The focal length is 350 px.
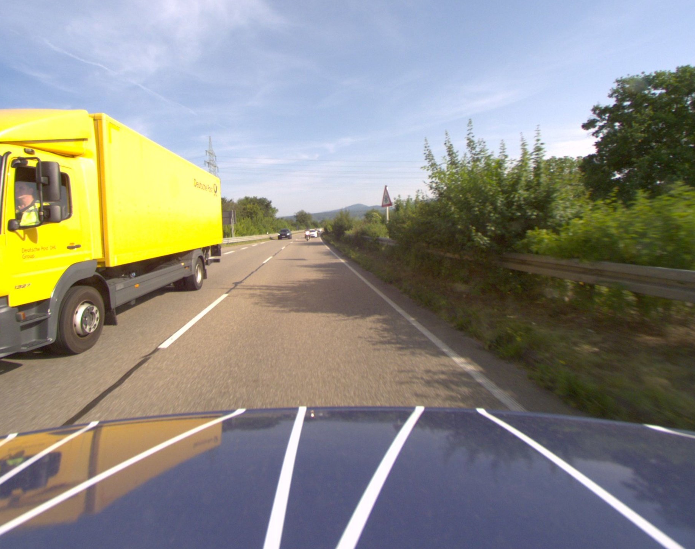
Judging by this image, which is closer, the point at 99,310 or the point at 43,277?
the point at 43,277

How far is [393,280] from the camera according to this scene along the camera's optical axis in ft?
31.1

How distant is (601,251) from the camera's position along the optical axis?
422 centimetres

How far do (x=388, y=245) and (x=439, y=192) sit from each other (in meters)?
7.88

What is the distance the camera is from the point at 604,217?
5.39 meters

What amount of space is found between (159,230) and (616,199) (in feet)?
24.3

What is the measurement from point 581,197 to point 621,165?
43427 millimetres

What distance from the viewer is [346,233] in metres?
30.0

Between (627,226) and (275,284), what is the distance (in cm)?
811

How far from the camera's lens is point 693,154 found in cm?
2863

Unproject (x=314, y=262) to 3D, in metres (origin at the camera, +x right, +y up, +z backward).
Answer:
(-1.69, 0.63, -16.61)

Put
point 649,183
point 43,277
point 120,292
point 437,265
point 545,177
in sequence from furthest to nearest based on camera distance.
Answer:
point 649,183 > point 437,265 > point 545,177 > point 120,292 > point 43,277

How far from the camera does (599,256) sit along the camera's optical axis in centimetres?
425

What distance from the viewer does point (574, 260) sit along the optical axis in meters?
4.85

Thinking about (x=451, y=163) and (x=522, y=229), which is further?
(x=451, y=163)

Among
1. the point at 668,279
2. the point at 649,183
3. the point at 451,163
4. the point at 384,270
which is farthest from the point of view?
the point at 649,183

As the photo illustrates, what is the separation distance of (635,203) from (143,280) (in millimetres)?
8351

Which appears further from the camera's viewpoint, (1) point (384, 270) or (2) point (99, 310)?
(1) point (384, 270)

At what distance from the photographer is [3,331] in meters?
3.17

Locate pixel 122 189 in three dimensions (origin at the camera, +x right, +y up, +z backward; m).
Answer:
(-3.56, 1.33, -4.92)

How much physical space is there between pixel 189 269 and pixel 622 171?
47044 mm

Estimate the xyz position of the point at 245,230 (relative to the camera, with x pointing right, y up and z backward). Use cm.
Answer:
(-1710, 729, -5538)

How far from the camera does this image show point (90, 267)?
173 inches
